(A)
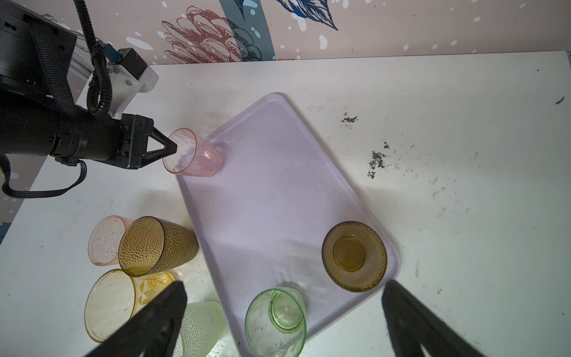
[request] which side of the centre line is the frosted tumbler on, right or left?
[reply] left
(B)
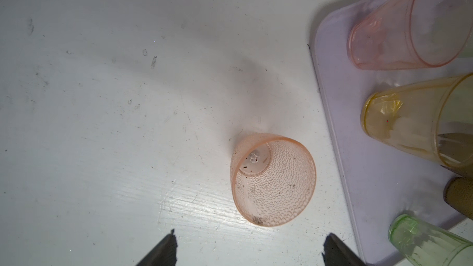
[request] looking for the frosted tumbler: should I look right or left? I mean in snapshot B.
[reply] right
